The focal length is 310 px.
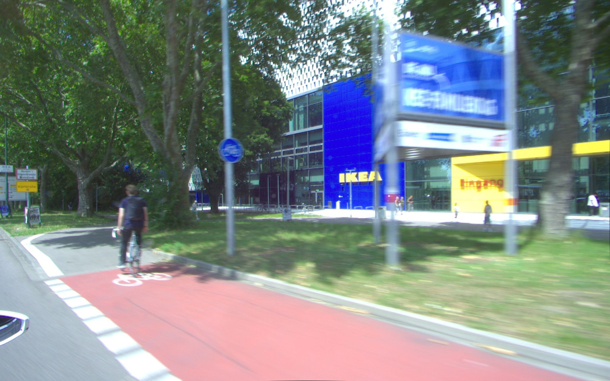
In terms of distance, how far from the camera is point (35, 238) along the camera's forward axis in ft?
40.9

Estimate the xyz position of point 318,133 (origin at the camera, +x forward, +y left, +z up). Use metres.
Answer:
(45.50, -1.90, 8.84)

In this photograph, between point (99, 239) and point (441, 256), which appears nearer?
point (441, 256)

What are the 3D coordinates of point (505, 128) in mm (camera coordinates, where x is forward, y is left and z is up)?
(6852, -4393, 1437)

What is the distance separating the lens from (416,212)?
100.0 feet

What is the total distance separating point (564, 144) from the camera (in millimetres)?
9243

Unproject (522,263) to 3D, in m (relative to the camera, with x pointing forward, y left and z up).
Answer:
(6.09, -4.24, -1.26)

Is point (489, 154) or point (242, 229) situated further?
point (242, 229)

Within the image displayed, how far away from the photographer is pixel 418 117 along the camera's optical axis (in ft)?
19.4

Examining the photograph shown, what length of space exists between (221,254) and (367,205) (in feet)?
94.5

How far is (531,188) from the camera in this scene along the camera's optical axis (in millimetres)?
25680

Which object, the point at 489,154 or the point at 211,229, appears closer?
the point at 489,154

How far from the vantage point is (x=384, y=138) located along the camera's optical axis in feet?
21.6

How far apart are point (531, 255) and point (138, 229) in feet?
27.6

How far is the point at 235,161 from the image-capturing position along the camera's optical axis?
777cm

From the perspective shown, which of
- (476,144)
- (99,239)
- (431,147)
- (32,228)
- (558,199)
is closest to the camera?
(431,147)

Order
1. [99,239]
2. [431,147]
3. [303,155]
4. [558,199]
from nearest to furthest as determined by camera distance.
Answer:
[431,147], [558,199], [99,239], [303,155]

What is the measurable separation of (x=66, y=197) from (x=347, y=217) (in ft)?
213

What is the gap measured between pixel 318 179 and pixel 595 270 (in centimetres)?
4813

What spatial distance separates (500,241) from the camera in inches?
367

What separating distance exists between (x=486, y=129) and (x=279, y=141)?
105 ft

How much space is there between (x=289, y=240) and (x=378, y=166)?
3.41m

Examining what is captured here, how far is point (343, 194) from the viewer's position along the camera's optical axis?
124ft
